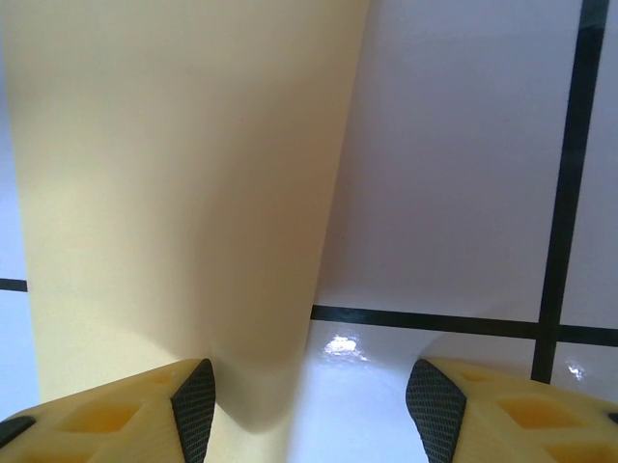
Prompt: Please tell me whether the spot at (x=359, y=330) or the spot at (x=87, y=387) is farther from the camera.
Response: spot at (x=87, y=387)

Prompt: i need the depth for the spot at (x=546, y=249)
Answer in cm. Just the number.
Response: 7.5

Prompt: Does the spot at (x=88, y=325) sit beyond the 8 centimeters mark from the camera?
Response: Yep.

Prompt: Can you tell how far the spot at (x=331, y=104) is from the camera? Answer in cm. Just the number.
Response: 7.8

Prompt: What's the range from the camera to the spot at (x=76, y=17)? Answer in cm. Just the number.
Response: 8.7

